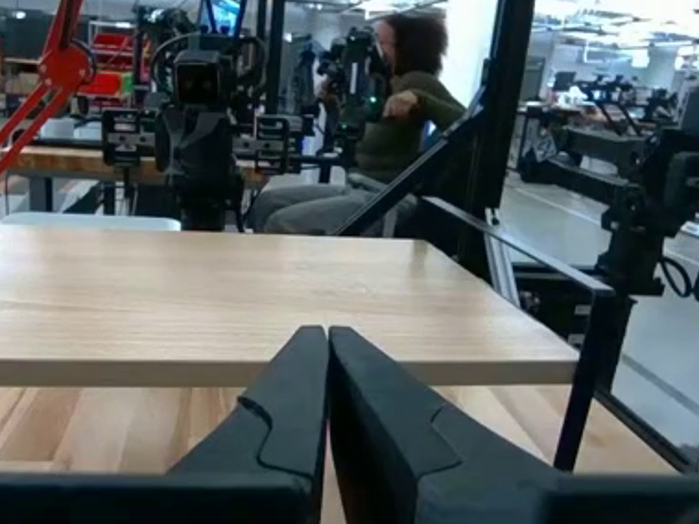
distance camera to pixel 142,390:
0.46m
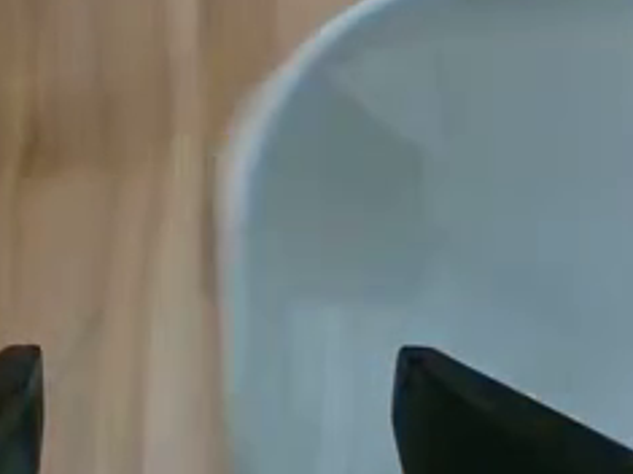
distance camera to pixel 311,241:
0.17m
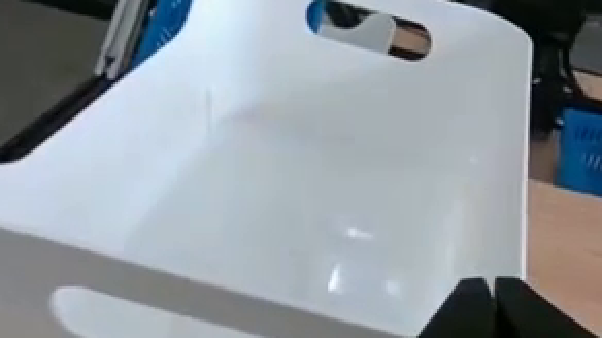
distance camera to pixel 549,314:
0.08m
